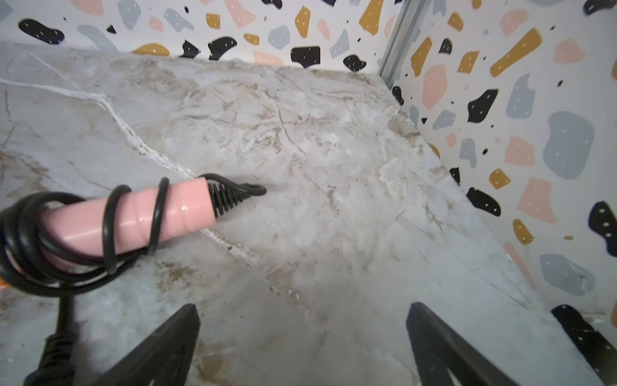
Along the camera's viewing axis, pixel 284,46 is 38 cm out.
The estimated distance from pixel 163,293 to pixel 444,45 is 45 cm.
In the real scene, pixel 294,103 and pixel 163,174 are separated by 19 cm, point to point.
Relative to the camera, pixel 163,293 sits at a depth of 14 cm.
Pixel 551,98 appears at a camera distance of 22 cm.
